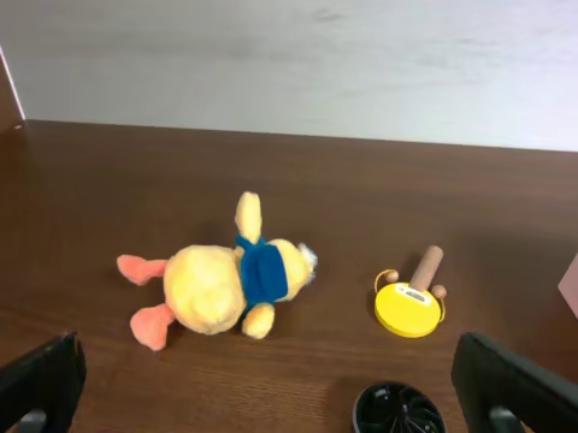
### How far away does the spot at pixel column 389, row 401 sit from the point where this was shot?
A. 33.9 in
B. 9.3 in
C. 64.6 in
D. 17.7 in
B. 9.3 in

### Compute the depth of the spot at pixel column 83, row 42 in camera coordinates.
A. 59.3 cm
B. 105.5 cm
A. 59.3 cm

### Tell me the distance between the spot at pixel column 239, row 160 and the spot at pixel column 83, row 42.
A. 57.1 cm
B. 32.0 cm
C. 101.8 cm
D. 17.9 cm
B. 32.0 cm

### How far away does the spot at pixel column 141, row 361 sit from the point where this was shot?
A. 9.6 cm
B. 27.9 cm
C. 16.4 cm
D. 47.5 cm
B. 27.9 cm

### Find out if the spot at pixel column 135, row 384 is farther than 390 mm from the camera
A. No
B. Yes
A. No

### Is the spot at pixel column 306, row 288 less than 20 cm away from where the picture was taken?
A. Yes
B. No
B. No

